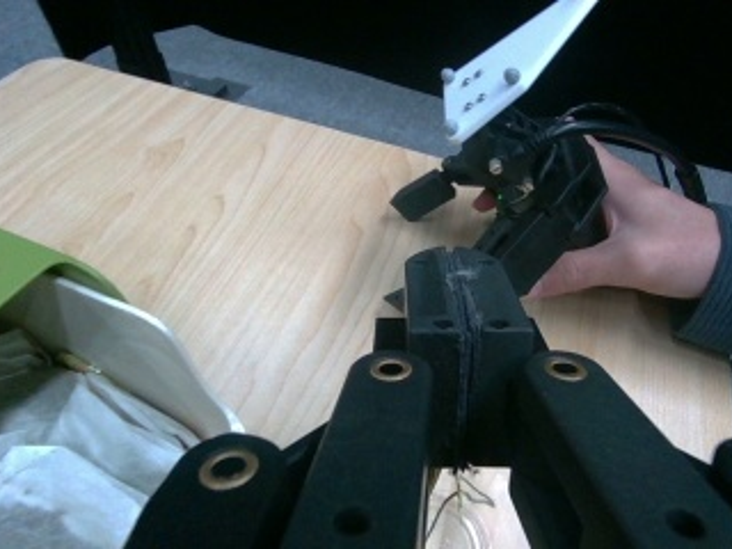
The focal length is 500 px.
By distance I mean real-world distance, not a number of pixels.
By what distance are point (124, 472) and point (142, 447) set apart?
0.011m

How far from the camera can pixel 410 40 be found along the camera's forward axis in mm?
1200

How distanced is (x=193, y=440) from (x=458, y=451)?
156mm

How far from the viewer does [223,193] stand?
0.370 m

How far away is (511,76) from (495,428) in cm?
16.7

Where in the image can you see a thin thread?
(465, 492)

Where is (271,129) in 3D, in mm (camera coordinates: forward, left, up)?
(418, 78, 120)

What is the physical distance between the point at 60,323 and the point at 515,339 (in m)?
0.184

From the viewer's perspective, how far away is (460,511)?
0.228m

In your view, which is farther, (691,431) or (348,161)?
(348,161)

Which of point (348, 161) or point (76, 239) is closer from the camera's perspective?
point (76, 239)

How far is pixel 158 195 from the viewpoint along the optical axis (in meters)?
0.368

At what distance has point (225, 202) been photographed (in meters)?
0.363

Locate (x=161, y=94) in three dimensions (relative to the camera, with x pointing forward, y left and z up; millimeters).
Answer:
(450, 179, 158)

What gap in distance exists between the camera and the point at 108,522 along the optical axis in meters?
0.181

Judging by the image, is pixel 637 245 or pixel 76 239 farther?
pixel 76 239

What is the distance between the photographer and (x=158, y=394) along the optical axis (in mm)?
207

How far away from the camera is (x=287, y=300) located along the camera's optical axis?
0.308 metres
